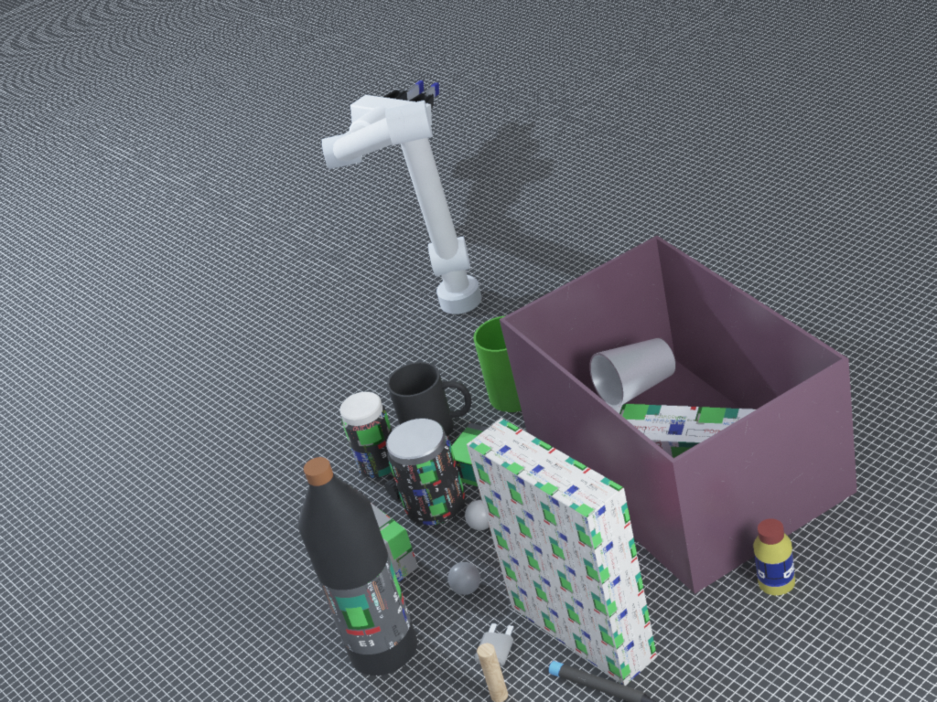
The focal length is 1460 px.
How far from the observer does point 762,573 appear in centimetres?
174.4

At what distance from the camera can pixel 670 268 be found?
2.014 meters

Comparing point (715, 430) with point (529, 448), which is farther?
point (715, 430)

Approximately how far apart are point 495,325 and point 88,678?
0.741m

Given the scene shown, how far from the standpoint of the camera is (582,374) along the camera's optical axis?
80.86 inches

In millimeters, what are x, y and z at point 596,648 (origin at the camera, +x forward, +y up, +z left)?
(1700, -346, -148)

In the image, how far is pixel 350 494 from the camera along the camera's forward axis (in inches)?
65.28

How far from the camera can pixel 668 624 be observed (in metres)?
1.757

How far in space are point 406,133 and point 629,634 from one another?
2.560ft

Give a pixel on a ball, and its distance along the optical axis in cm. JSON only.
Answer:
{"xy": [464, 578], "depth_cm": 183.7}

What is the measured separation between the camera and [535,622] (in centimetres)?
179.8

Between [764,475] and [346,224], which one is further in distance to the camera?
[346,224]

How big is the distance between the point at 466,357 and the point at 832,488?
642 millimetres

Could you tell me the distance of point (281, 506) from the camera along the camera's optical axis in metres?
2.069

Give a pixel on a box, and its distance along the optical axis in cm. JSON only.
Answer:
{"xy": [565, 548], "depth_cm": 161.5}

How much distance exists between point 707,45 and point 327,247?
2.901 feet

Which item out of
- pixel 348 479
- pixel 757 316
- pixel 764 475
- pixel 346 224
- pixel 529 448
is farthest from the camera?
pixel 346 224

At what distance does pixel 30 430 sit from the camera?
233.7 centimetres

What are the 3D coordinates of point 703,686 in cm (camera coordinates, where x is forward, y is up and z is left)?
(167.6, -38.4, -26.9)
